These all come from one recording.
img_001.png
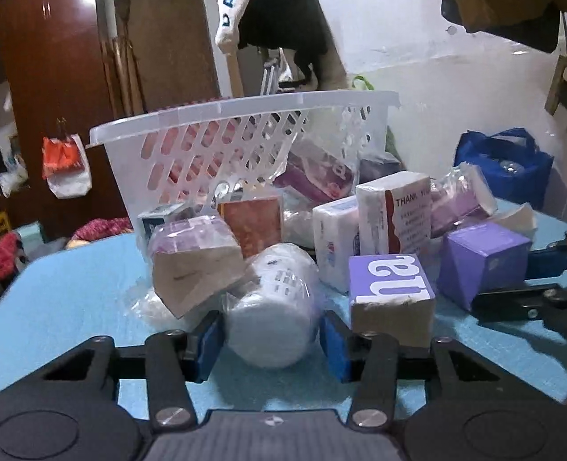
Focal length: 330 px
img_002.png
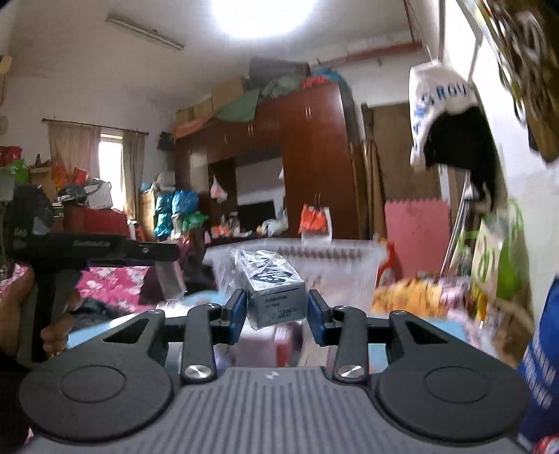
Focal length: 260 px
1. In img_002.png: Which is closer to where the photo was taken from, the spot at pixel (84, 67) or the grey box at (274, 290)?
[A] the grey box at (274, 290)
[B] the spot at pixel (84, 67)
[A]
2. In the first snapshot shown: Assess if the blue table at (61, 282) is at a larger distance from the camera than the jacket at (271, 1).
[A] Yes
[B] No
[B]
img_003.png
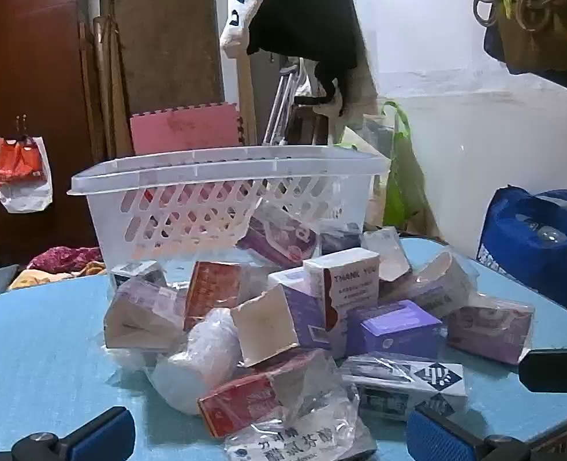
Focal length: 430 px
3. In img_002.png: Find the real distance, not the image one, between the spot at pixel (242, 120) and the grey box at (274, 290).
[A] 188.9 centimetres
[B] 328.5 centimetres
[B]
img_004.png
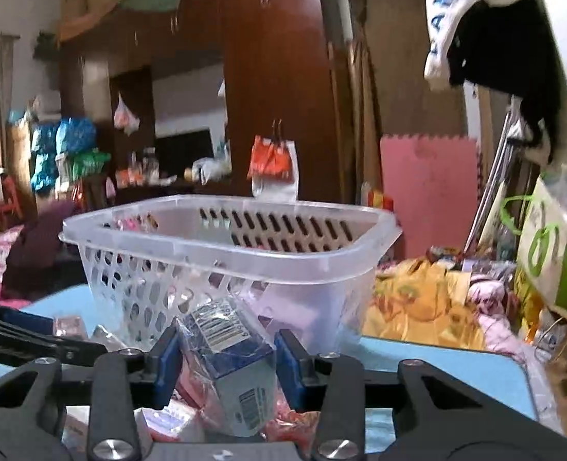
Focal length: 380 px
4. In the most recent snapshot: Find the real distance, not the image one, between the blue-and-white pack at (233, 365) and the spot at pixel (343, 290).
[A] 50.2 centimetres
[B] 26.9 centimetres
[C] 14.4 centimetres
[C]
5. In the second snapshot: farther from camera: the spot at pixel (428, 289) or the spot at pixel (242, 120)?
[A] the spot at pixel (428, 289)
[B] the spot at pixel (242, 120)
[B]
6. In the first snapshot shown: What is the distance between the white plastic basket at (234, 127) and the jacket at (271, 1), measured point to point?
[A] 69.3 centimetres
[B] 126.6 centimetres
[B]
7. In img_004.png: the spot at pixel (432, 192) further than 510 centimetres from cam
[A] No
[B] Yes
[A]
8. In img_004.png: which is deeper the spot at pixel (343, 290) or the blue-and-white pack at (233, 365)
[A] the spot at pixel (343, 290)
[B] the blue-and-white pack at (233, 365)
[A]
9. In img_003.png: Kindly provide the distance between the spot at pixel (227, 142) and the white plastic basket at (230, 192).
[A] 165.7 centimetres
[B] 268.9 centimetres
[B]
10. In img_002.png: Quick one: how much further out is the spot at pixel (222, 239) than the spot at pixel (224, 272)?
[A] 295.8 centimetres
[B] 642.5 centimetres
[A]
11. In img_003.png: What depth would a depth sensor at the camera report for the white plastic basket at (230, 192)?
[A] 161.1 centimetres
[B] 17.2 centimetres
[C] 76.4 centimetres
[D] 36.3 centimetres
[D]
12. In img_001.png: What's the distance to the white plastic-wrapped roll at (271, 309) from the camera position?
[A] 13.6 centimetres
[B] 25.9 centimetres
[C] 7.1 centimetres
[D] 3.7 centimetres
[A]
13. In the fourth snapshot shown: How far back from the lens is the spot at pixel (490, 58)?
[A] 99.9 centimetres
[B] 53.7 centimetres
[A]
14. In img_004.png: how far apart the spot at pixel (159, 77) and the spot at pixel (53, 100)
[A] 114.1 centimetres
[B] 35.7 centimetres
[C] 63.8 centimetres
[A]
